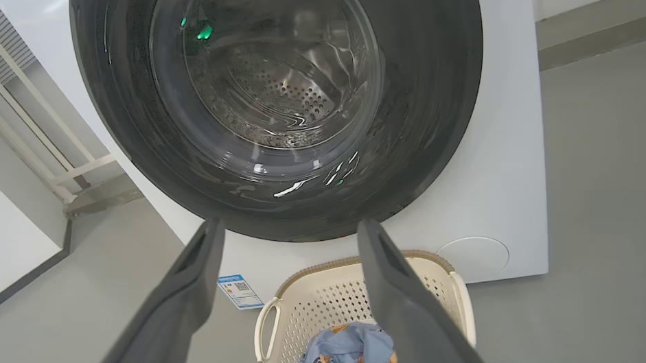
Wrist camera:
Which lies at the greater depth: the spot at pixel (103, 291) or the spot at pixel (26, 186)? The spot at pixel (26, 186).
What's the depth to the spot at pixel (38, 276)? 136.0 centimetres.
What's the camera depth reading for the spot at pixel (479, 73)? 33.6 centimetres.
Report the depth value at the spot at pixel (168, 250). 108.5 centimetres.
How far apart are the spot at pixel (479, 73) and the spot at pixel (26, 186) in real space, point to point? 184.7 centimetres.
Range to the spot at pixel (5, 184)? 126.1 centimetres.
